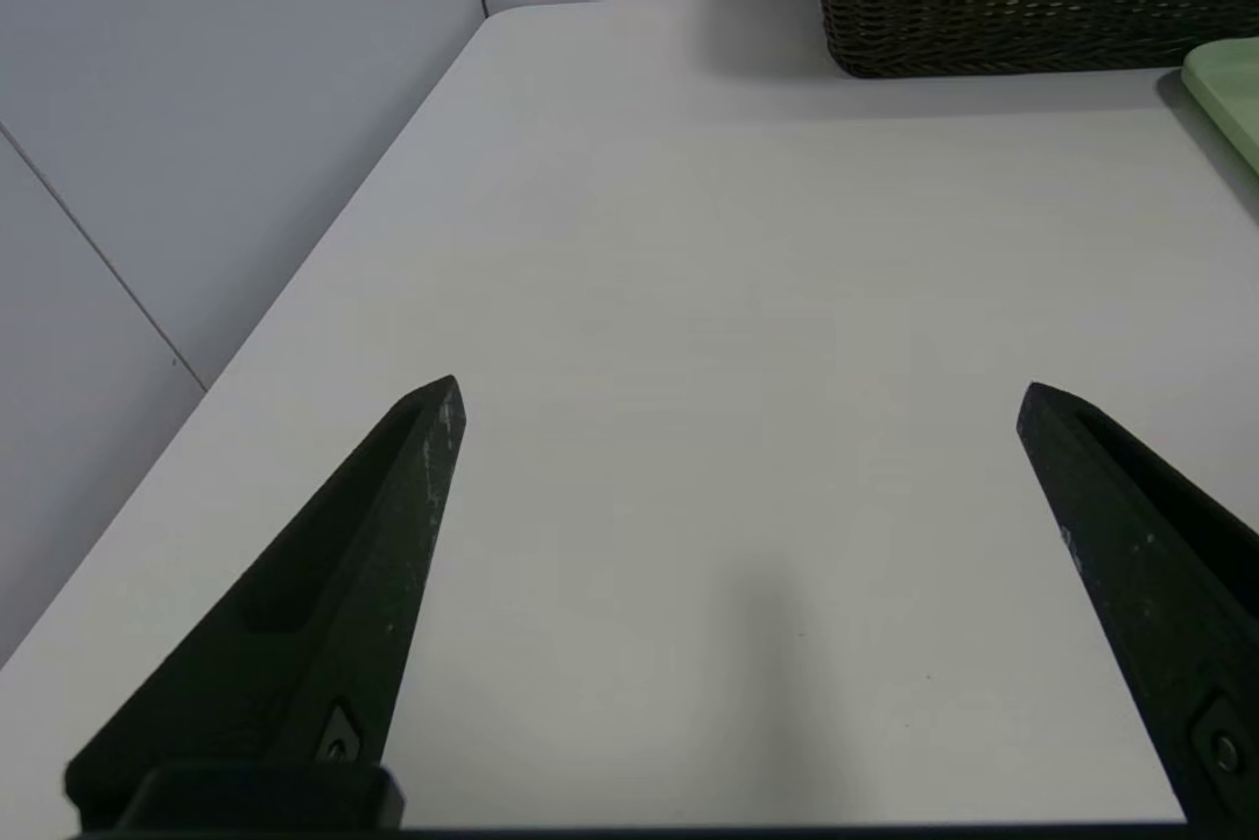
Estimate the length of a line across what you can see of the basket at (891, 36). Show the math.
Real span ≈ 21.1 cm
Edge pixels: (827, 38), (1230, 38)
Span in pixels = 1230 − 827 = 403 px
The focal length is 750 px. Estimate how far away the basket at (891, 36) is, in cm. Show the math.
Depth = focal length × real span / span in pixels = 750 × 21.1 / 403 = 39.3 cm
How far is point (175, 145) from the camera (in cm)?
28.9
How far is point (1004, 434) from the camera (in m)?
0.238
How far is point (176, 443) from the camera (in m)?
0.271
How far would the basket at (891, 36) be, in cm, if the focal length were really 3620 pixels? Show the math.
Depth = focal length × real span / span in pixels = 3620 × 21.1 / 403 = 189.5 cm
